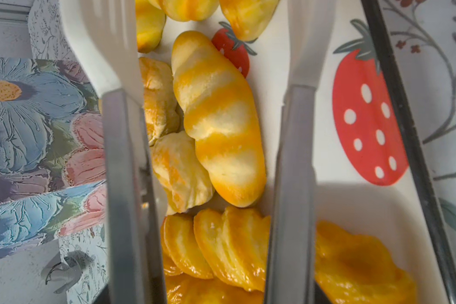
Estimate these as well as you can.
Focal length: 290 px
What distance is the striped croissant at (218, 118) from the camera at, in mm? 195 millimeters
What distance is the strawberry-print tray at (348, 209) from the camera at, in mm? 168 millimeters
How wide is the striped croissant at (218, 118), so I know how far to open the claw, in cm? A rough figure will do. 5 centimeters
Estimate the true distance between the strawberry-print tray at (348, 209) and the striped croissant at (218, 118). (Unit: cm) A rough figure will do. 9 centimeters
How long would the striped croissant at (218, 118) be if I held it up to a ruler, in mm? 127 millimeters
